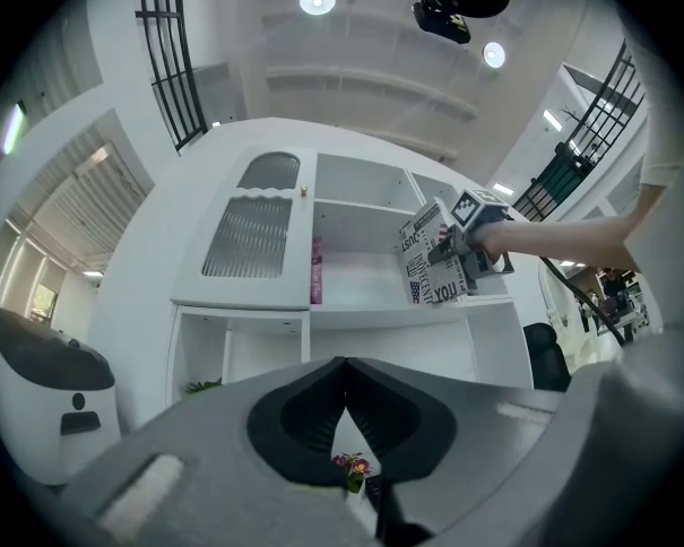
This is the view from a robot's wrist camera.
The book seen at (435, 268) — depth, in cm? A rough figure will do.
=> 38 cm
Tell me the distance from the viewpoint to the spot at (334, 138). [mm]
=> 1373 mm
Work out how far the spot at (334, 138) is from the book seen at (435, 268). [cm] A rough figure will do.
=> 163 cm
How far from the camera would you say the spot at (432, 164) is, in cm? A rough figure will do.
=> 141 cm
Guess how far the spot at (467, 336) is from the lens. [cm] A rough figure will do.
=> 62 cm
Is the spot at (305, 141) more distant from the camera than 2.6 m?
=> no
